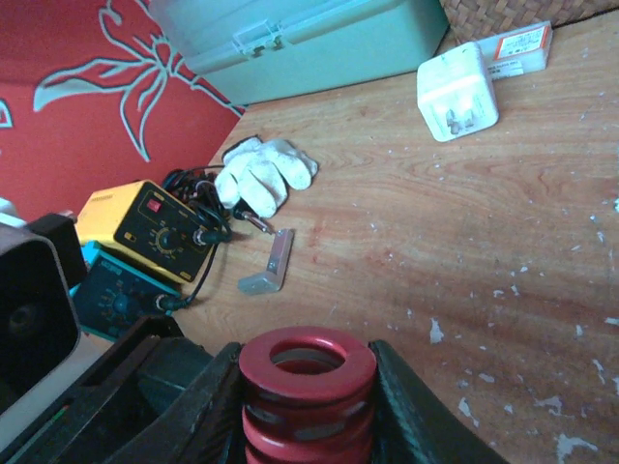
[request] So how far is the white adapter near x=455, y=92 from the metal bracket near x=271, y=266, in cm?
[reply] I'd say 23.3 cm.
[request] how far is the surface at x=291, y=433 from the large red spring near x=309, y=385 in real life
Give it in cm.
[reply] 1.0 cm
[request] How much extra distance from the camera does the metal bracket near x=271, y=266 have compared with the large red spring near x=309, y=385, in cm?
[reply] Close to 31.1 cm.
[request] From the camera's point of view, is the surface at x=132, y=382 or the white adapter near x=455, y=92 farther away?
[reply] The white adapter near x=455, y=92 lies farther out.
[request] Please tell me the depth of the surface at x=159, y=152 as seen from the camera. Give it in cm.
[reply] Roughly 64.4 cm.
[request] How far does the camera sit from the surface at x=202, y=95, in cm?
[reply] About 68.4 cm.
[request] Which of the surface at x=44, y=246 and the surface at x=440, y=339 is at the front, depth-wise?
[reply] I'd say the surface at x=44, y=246.
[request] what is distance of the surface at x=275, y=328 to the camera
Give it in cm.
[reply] About 35.0 cm from the camera.
